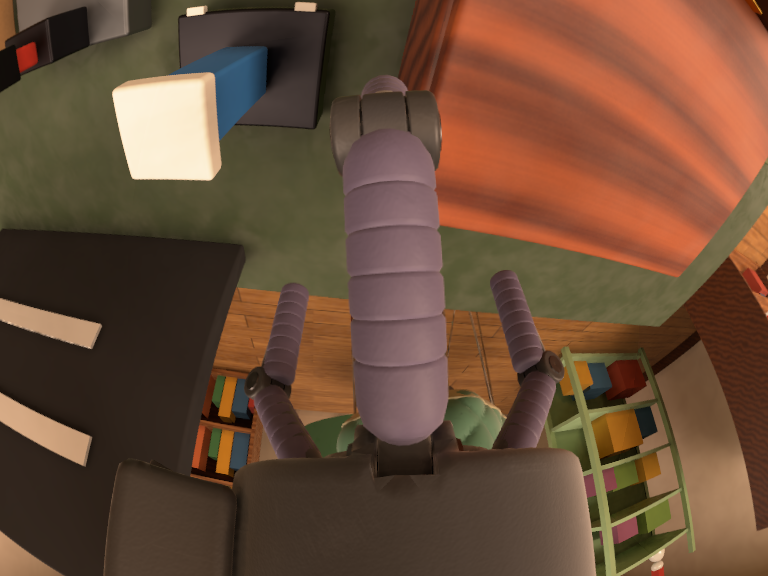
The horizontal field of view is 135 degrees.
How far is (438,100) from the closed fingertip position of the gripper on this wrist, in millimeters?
64

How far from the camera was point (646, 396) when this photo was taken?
2.94m

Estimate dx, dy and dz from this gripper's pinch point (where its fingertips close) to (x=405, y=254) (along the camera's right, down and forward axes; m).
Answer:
(-0.002, 0.017, -0.091)

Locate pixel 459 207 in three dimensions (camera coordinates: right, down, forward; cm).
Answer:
(4.1, -4.4, 17.1)

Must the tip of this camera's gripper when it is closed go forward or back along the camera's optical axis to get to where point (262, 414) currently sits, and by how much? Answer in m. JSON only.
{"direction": "back", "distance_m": 0.022}

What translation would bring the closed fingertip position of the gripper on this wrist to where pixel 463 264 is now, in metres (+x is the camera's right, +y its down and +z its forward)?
(0.100, -0.010, 0.290)

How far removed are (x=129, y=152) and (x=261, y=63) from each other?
0.12m

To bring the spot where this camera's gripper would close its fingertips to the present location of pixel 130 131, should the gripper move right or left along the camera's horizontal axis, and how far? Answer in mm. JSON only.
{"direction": "left", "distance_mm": 124}

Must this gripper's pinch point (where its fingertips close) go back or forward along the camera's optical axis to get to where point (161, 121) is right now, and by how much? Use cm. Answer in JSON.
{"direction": "back", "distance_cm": 2.3}

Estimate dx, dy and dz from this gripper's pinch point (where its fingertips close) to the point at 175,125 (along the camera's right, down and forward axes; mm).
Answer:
(-97, -51, -20)

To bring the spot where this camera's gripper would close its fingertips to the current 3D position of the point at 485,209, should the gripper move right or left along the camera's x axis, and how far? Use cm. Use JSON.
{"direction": "right", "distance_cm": 5.2}

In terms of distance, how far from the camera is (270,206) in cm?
34.3

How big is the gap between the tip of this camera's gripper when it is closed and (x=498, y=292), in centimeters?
5.3

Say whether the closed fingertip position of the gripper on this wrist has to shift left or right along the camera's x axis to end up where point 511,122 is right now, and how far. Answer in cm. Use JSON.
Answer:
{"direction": "right", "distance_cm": 5.5}

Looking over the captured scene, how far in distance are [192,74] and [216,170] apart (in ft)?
0.16

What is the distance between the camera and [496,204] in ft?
0.56

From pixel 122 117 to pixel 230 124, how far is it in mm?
67

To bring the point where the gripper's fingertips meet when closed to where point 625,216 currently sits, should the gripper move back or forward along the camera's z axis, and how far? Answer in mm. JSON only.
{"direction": "forward", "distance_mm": 40}

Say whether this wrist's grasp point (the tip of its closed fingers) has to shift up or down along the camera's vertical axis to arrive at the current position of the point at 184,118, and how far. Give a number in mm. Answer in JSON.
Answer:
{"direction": "up", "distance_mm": 52}

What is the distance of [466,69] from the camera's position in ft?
0.37
